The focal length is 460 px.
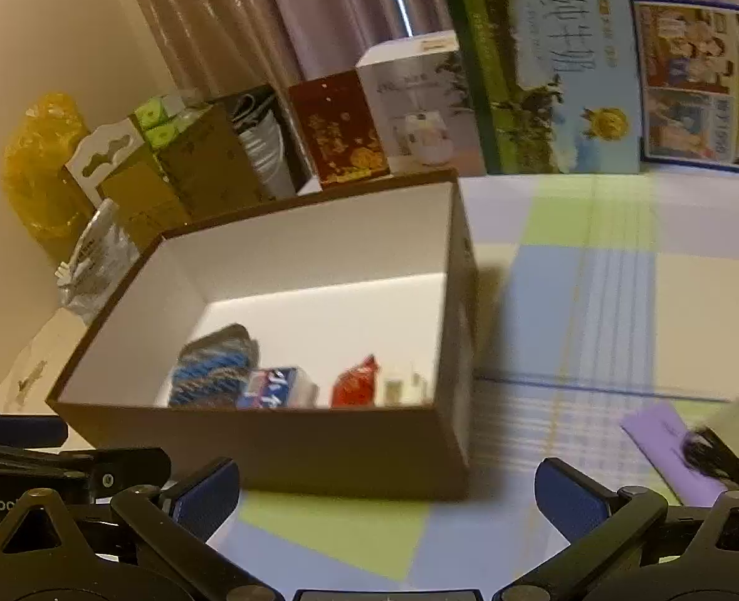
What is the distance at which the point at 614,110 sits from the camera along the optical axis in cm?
46.0

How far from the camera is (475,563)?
254 millimetres

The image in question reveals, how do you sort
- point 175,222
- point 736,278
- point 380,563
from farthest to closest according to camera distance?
point 175,222, point 736,278, point 380,563

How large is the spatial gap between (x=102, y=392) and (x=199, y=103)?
4.059 feet

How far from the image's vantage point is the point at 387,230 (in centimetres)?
44.2

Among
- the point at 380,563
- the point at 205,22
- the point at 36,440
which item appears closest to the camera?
the point at 36,440

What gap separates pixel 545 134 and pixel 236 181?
1.078 meters

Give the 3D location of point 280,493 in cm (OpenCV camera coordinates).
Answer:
(-7.0, 14.7, 33.5)

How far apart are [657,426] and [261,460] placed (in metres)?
0.275

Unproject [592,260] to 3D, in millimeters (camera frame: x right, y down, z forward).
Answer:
(217, -44, 423)

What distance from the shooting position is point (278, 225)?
461 millimetres

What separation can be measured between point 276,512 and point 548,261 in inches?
13.26

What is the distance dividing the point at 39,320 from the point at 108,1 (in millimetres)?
1305

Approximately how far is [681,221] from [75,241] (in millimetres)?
1618

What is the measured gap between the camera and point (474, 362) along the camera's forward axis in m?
0.377

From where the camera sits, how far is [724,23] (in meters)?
0.343

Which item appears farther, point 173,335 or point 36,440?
point 173,335

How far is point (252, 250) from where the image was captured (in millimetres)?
490

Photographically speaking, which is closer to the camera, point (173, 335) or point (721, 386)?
point (721, 386)

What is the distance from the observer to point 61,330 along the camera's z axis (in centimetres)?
133.2

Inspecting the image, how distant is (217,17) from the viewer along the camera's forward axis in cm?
148.4

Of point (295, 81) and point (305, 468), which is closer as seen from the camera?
point (305, 468)

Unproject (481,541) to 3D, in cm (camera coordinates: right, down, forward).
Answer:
(7.1, 15.2, 26.4)
